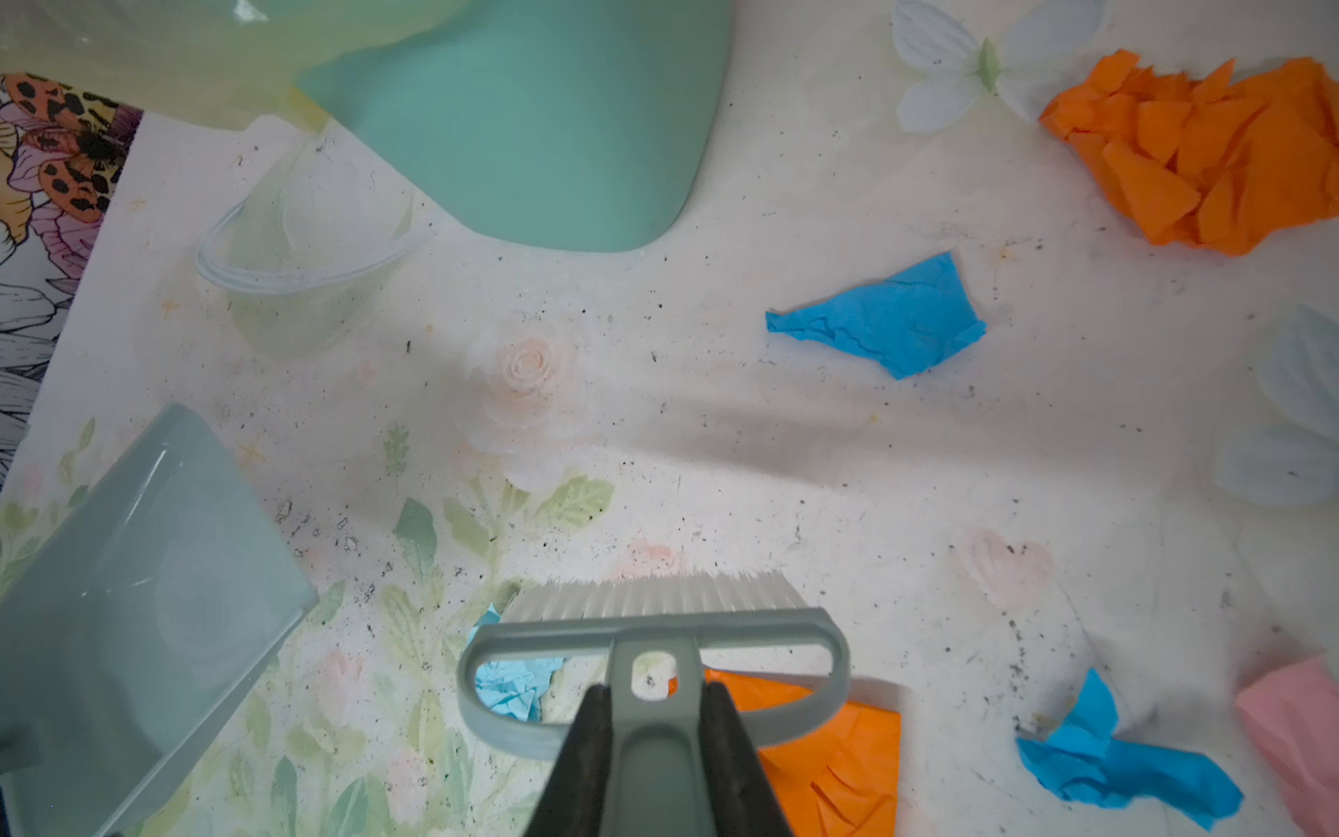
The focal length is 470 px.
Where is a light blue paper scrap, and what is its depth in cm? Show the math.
Pixel: (904, 321)
Edge pixels: (863, 286), (893, 375)
Size in pixels = sqrt((893 - 863)^2 + (375 - 286)^2) = 94 px
Physical size ≈ 4.6 cm
Depth = focal length * physical size / size in pixels = 470 * 4.6 / 94 = 23.0 cm
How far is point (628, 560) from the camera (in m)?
0.27
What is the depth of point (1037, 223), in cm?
23.8
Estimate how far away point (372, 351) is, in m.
0.35
